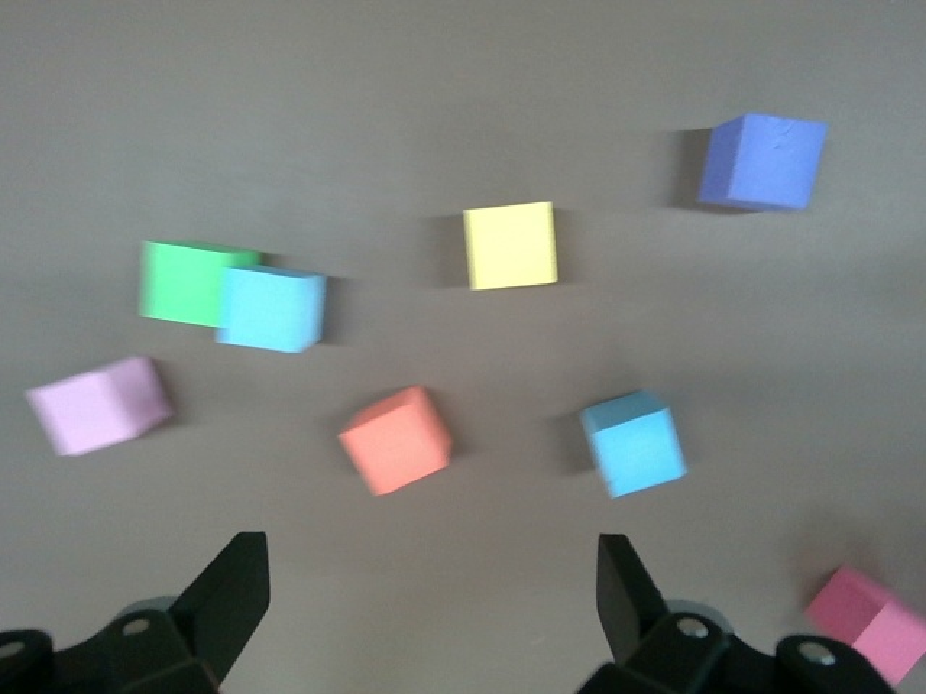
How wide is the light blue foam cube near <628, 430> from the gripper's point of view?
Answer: 7 centimeters
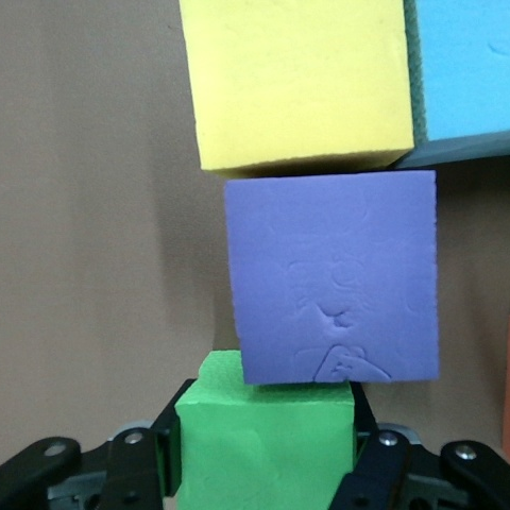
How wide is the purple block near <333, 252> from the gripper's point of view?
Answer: 6 centimeters
